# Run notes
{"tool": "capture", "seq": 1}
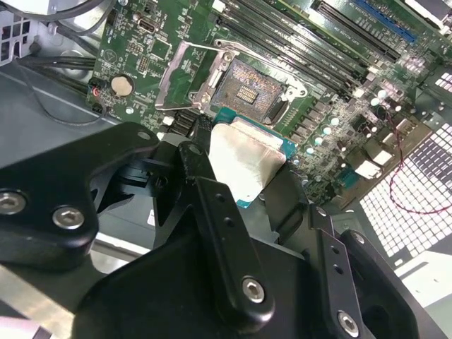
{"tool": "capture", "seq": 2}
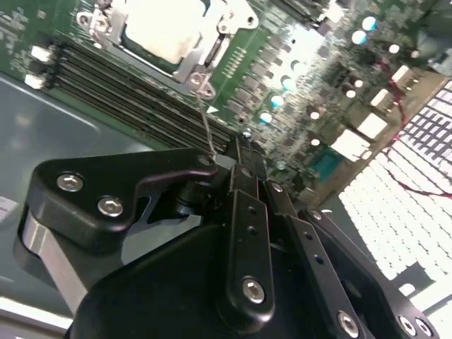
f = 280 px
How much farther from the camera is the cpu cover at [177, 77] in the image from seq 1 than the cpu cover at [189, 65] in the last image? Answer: 8.2 centimeters
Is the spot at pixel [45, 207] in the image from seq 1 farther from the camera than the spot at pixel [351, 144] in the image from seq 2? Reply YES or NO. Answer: NO
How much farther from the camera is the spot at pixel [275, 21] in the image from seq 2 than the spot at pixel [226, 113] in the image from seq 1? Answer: 4.8 centimeters
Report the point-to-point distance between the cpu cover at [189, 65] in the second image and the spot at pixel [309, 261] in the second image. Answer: 15.5 centimeters
